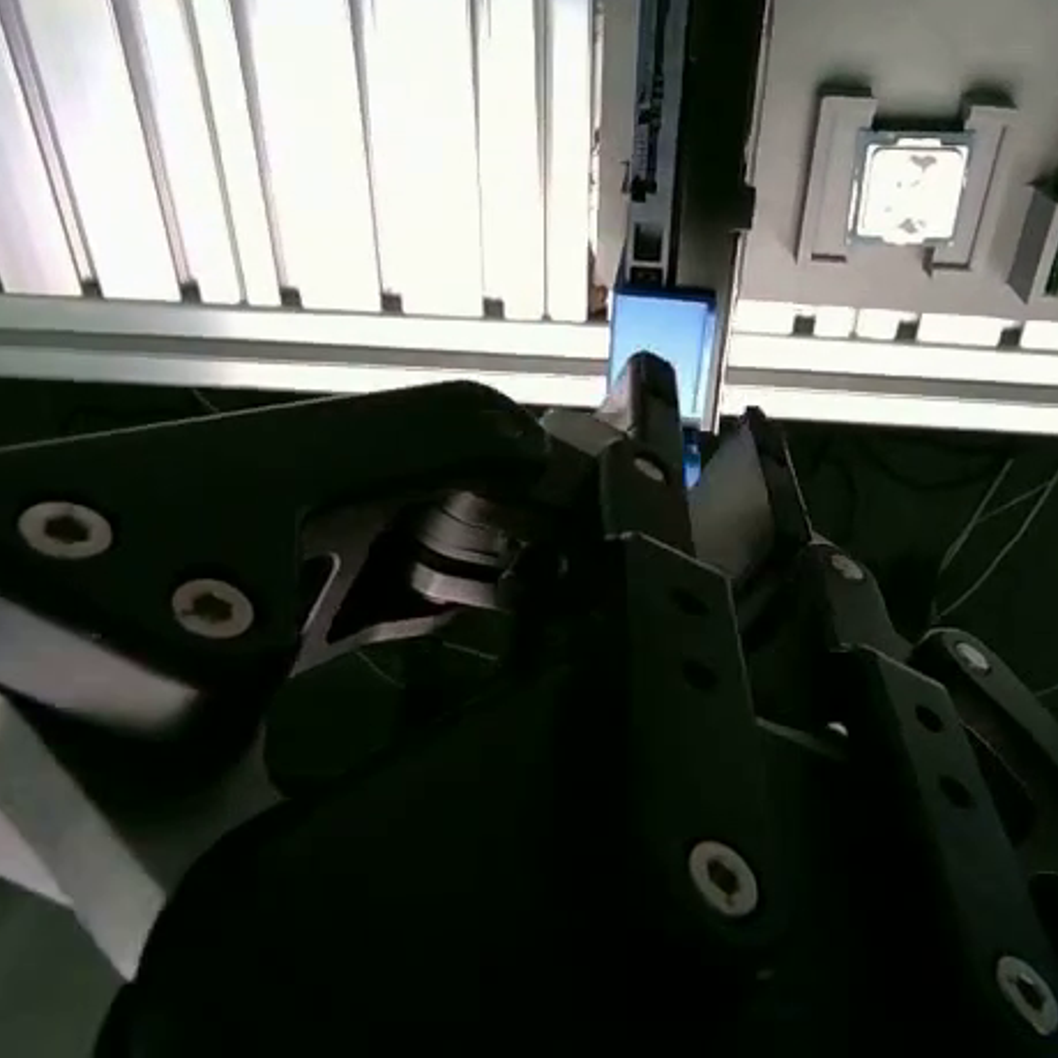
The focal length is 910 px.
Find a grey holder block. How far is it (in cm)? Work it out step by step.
Position in the image: (1049, 215)
Opposite edges: (1024, 300), (1052, 197)
Size in the image = √((1052 − 1024)² + (300 − 197)²) = 107 px
Real size ≈ 3.4 cm
Distance = focal length × real size ÷ size in the image = 910 × 3.4 ÷ 107 = 28.9 cm
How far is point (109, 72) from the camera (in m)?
0.310
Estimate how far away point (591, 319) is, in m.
0.356
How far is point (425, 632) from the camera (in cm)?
10.3
